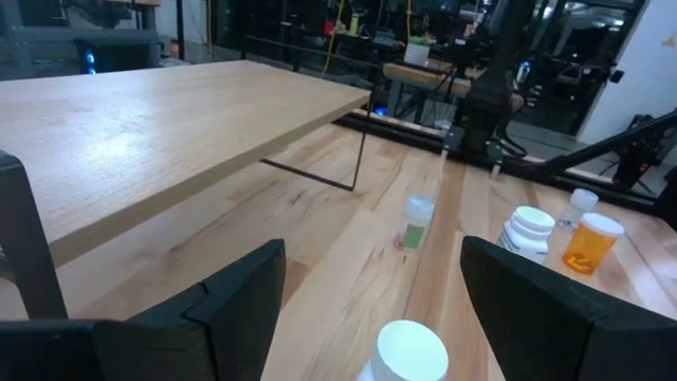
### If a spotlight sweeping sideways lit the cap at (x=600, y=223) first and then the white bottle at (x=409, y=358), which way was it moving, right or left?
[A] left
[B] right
[A]

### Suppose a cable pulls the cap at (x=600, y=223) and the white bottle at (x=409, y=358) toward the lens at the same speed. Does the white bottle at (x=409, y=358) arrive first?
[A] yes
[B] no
[A]

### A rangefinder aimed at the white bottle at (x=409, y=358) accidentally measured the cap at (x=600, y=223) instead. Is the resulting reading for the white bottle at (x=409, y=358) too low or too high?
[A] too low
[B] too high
[B]

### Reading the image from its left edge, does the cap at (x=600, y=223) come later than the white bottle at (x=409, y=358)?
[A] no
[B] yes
[B]

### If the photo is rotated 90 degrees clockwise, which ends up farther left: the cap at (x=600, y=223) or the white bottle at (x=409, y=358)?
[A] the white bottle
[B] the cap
[A]

